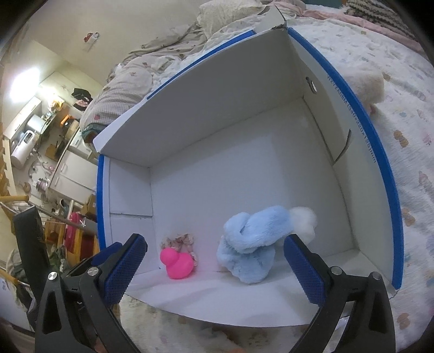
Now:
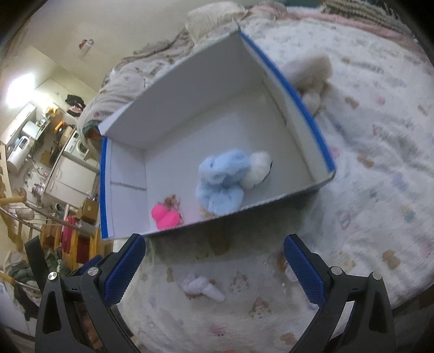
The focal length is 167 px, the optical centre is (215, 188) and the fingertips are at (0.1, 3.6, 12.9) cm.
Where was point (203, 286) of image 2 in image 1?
[221, 343]
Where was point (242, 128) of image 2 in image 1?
[277, 160]
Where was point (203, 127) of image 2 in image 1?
[225, 150]
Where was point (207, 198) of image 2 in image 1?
[232, 262]
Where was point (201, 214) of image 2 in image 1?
[221, 269]
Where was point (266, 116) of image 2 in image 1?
[308, 148]
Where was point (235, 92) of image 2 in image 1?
[268, 107]
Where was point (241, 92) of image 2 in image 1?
[275, 107]
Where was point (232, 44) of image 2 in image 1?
[273, 43]
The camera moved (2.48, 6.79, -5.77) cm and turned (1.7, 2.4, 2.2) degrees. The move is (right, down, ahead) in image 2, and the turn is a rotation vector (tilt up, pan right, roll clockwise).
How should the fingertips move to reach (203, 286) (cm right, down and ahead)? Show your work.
In image 1: (221, 343)
Lens distortion: too large to triangulate
Depth by eye ≈ 19.4 cm
Right of the camera ≈ -1.7 cm
Down from the camera ≈ 13.1 cm
Offset = (right, down, depth) − fingertips = (-1.7, 13.1, 19.4) − (0.1, 3.6, 12.9) = (-1.8, 9.5, 6.5) cm
Between the fingers? no
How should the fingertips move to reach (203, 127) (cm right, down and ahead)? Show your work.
In image 1: (225, 150)
Lens distortion: too large to triangulate
Depth by eye ≈ 30.9 cm
Right of the camera ≈ -2.3 cm
Down from the camera ≈ -11.8 cm
Offset = (right, down, depth) − fingertips = (-2.3, -11.8, 30.9) − (0.1, 3.6, 12.9) = (-2.4, -15.4, 18.0) cm
Between the fingers? no
